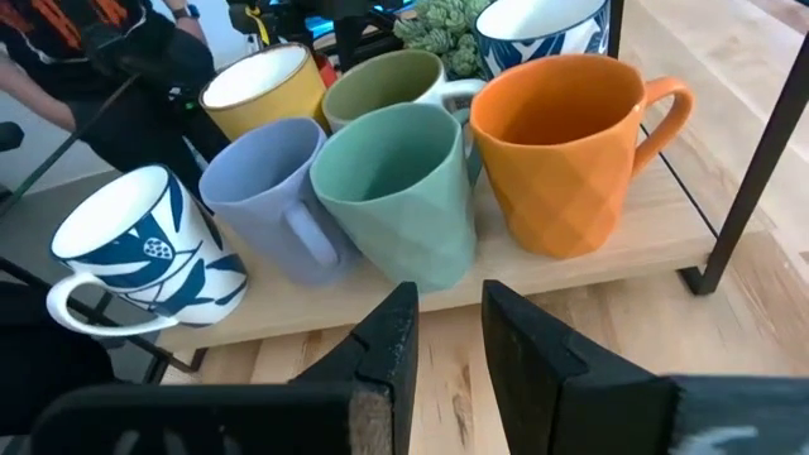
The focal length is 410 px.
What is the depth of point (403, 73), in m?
0.332
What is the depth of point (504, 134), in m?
0.259
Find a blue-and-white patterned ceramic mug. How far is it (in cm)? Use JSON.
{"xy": [142, 247], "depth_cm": 24.7}
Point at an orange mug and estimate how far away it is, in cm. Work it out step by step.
Pixel: (558, 109)
Endpoints: (505, 220), (613, 60)
Size in the image = √((613 - 505)² + (220 - 60)²) = 193 px
True size ≈ 10.7 cm
Distance from the camera = focal length · true size / size in the image = 410 · 10.7 / 193 = 22.7 cm
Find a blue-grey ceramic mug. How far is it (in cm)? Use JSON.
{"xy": [266, 225], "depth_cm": 24.9}
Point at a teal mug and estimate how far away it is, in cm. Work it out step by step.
Pixel: (395, 172)
Endpoints: (389, 278), (398, 104)
Size in the image = √((398 - 389)² + (278 - 104)²) = 174 px
True size ≈ 11.0 cm
Distance from the camera = focal length · true size / size in the image = 410 · 11.0 / 174 = 25.9 cm
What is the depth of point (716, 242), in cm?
23.8
